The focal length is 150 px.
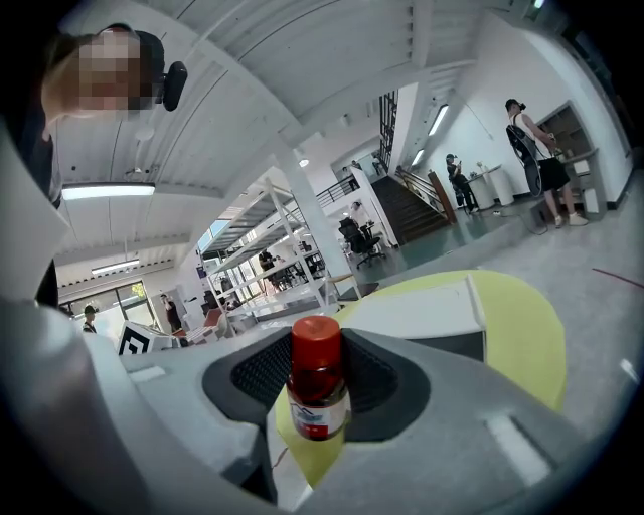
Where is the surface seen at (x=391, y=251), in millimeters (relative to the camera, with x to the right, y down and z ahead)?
(1559, -49, 3101)

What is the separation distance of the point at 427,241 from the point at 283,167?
8.993 feet

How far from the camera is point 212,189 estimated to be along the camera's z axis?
2344 mm

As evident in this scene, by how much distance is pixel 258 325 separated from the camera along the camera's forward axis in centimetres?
265.4

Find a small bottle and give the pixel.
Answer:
(317,400)

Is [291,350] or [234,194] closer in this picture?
[291,350]

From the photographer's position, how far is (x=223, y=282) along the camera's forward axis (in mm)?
5530

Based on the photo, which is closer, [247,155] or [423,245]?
[247,155]

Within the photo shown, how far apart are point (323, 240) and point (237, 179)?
1877 millimetres

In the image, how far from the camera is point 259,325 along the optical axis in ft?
8.66

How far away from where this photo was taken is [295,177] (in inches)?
77.75

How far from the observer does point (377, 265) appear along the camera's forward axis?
2734 millimetres

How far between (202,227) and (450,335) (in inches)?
161.65

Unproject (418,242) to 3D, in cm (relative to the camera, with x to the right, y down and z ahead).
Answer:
(195.6, -22.6, 271.5)

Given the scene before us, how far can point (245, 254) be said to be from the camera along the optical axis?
2.20m

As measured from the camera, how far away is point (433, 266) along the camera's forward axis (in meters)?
1.59

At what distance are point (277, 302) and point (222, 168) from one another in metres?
2.24

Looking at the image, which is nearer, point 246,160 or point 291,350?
point 291,350
